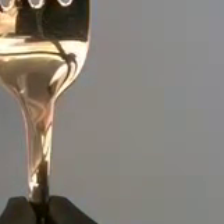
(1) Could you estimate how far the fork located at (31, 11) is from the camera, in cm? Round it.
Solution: 11 centimeters
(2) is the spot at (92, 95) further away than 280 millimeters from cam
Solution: No
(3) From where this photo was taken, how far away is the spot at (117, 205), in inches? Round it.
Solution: 6 inches
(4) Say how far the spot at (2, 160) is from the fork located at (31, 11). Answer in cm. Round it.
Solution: 5 centimeters
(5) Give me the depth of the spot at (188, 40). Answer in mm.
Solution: 186 millimeters
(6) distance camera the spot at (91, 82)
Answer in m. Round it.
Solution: 0.16 meters
